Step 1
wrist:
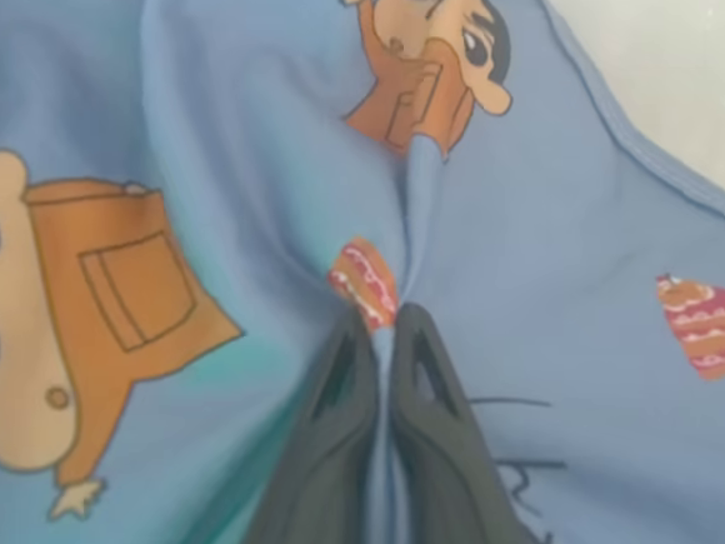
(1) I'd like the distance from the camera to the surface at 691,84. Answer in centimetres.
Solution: 16.8 centimetres
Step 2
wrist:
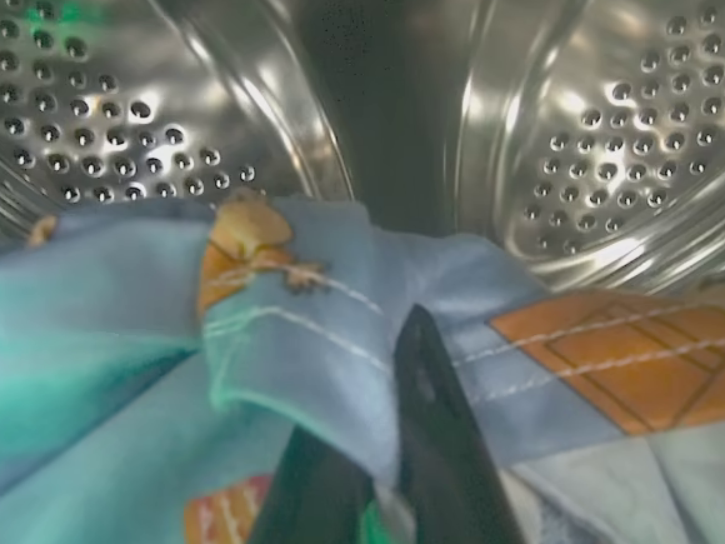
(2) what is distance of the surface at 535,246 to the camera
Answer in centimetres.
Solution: 31.8 centimetres
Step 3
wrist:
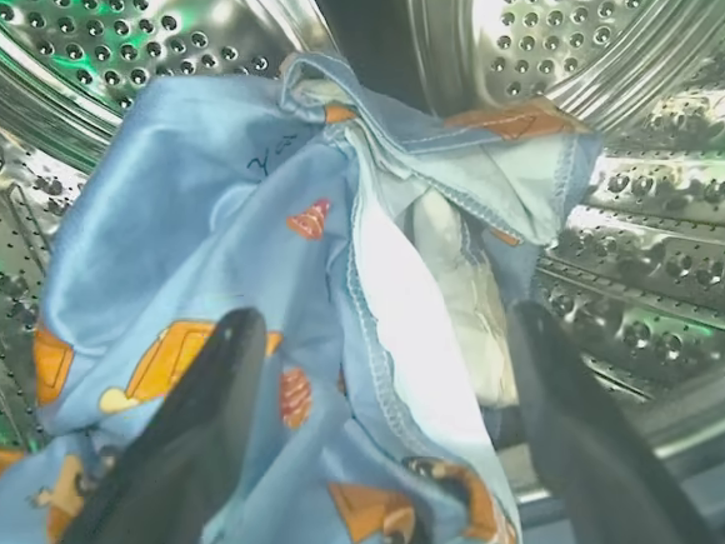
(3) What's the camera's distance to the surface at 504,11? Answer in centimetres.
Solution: 34.9 centimetres
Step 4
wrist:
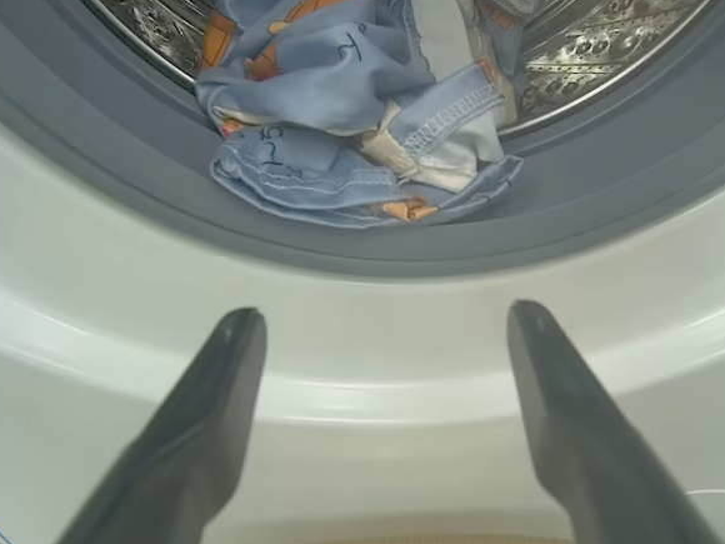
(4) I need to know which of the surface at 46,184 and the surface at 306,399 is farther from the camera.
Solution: The surface at 306,399
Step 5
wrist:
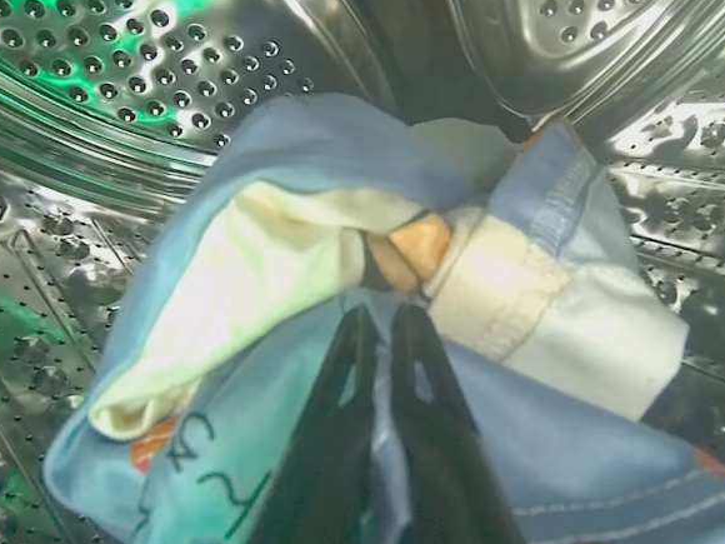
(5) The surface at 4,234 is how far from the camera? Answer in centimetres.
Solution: 30.8 centimetres
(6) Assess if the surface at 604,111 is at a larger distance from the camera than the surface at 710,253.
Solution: Yes
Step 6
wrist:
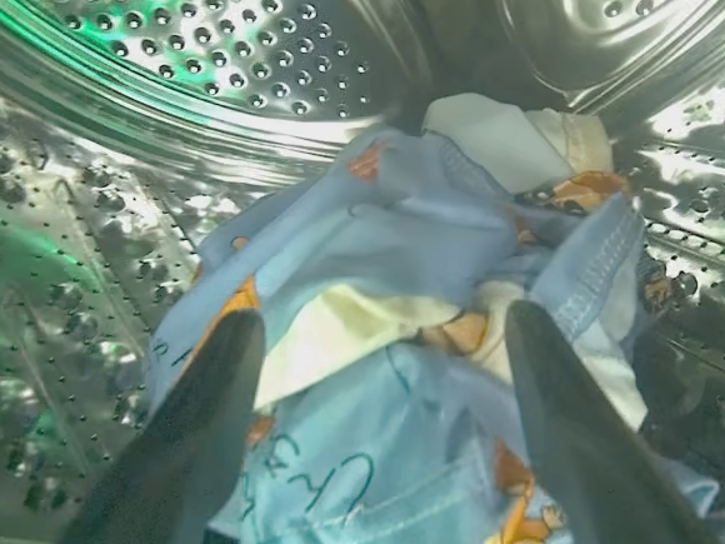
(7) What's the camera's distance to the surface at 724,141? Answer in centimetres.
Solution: 28.3 centimetres
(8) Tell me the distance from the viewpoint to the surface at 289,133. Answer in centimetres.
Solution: 36.7 centimetres
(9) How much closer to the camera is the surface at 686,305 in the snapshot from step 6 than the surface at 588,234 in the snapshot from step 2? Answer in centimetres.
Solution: 4.1 centimetres
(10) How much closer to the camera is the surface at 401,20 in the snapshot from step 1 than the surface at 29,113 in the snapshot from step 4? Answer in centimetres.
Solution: 7.8 centimetres
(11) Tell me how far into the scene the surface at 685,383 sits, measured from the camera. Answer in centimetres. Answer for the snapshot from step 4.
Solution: 27.5 centimetres
